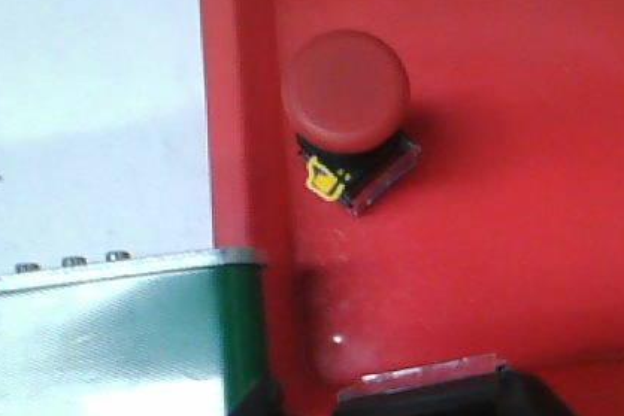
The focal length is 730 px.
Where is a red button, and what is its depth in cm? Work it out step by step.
Pixel: (344, 81)
Edges: (282, 90), (408, 90)
Size in pixels = 408 - 282 = 126 px
Physical size: about 3.8 cm
Depth = focal length * physical size / size in pixels = 730 * 3.8 / 126 = 22.0 cm
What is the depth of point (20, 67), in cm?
31.7
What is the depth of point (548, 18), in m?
0.31
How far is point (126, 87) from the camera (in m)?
0.31
